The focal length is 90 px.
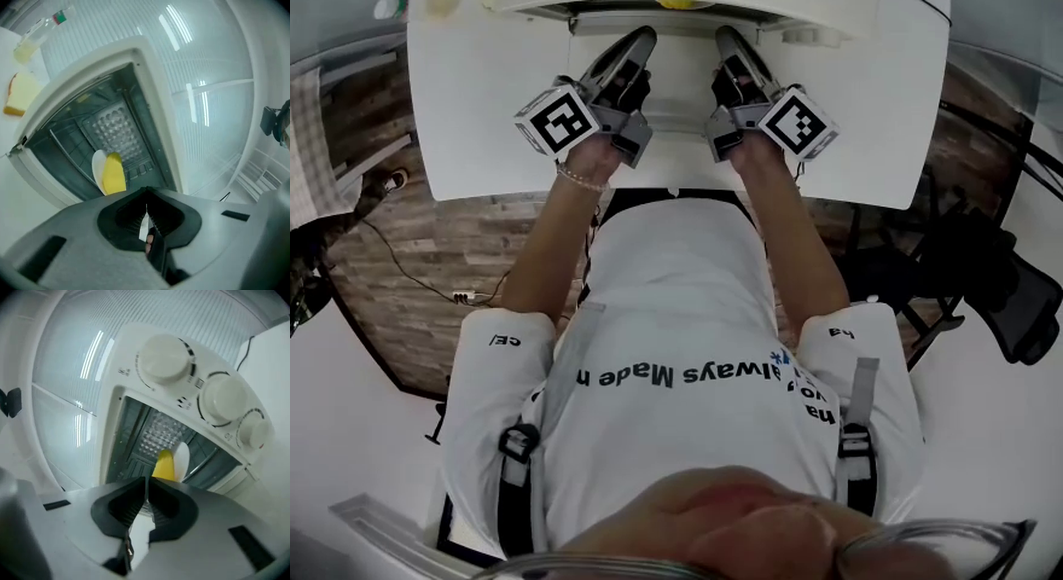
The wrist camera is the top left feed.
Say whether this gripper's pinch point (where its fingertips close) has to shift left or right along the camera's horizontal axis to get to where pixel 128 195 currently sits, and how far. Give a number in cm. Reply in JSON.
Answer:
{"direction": "left", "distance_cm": 2.2}

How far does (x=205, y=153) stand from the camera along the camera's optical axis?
1.939ft

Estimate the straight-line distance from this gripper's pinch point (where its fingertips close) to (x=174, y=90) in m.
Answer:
0.39

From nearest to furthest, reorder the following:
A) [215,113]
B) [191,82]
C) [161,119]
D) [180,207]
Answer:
[180,207]
[161,119]
[191,82]
[215,113]

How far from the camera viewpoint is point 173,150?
132mm

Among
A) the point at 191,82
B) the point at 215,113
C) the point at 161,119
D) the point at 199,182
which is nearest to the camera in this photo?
the point at 161,119

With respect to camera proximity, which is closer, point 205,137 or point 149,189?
point 149,189

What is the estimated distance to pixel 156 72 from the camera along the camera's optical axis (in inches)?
3.08

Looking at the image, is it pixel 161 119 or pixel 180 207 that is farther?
pixel 161 119

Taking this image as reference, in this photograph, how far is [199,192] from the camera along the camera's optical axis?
0.96 meters

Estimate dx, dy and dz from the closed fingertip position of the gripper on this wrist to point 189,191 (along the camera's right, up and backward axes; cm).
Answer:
(50.8, -47.6, -72.9)

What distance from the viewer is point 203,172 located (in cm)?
72.1

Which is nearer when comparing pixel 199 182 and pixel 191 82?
pixel 191 82

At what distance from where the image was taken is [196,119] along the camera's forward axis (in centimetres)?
43.2

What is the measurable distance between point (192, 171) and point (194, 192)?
47.8 cm

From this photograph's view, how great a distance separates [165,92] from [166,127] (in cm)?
4.5

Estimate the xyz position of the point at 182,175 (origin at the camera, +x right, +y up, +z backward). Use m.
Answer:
(0.077, -0.063, -0.165)

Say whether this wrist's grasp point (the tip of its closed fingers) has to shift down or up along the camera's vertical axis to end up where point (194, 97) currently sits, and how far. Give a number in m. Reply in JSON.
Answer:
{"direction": "up", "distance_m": 0.297}

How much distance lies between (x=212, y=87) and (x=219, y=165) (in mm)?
850

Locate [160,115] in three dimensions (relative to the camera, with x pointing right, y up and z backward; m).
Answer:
(0.020, 0.038, -0.105)

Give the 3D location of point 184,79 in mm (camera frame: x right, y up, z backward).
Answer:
(180, 298, -315)

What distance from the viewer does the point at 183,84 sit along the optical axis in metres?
0.33

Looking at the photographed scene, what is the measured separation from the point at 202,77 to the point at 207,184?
1.16m

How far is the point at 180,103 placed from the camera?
0.37 m

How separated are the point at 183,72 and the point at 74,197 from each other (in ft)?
1.89

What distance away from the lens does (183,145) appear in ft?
1.63

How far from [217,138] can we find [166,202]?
2.471 ft
